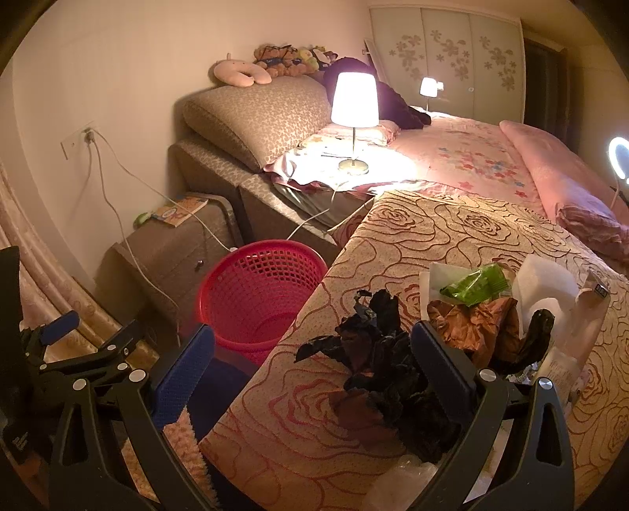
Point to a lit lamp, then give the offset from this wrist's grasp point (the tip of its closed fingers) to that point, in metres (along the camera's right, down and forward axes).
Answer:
[354, 106], offset (0.132, -0.523, 0.529)

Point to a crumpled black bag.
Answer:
(377, 353)

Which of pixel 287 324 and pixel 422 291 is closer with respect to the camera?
pixel 422 291

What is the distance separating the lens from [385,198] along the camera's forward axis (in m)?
0.360

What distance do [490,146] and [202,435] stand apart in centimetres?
161.3

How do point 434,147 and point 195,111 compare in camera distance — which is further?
point 434,147

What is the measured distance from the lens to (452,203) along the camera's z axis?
344 millimetres

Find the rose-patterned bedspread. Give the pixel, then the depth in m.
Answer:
(432, 236), 0.287 m

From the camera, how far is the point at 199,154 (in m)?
0.885

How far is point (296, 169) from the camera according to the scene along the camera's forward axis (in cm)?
87.9

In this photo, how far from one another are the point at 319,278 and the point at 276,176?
0.629 meters

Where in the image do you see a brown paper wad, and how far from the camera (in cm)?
(475,326), 12.5 cm

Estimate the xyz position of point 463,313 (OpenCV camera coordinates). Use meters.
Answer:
(0.113, 0.041, 0.153)

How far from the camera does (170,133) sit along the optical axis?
87.3 cm

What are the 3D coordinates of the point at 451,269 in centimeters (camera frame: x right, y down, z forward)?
(13.0, 1.0, 19.9)

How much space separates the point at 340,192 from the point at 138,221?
87.0cm

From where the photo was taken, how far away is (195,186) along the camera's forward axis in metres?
0.984

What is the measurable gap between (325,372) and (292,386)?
29mm

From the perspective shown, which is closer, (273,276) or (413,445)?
(413,445)

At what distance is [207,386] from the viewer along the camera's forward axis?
268mm

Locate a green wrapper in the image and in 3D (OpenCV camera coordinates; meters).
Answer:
(475, 283), at (0.128, 0.019, 0.158)

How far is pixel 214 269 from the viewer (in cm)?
38.5
